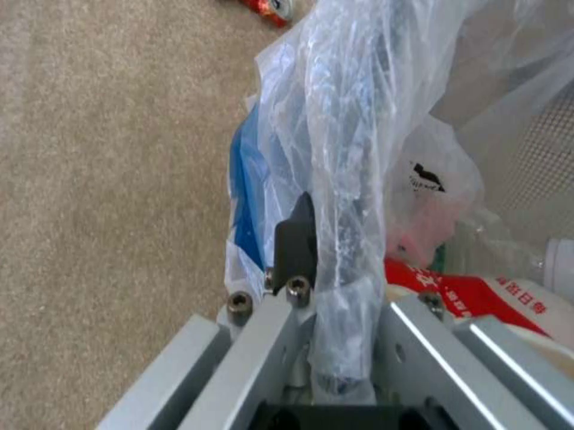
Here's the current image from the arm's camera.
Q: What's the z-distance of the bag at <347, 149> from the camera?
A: approximately 9.9 cm
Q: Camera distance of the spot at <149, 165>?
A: approximately 33.3 cm
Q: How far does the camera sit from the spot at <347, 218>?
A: approximately 9.6 cm
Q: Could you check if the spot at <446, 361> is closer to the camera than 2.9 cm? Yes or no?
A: no
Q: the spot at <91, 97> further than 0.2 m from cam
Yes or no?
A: yes
